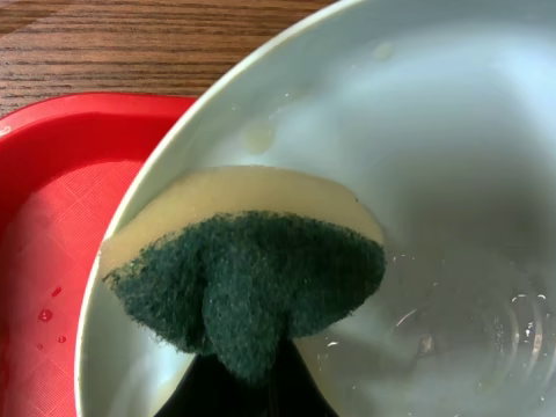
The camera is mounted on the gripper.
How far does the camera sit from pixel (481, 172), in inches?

4.1

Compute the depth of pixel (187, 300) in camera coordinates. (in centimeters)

7.1

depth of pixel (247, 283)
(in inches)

2.8

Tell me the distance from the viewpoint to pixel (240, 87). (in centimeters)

8.1

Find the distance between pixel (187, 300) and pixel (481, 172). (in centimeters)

8.3

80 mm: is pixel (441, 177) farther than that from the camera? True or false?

true

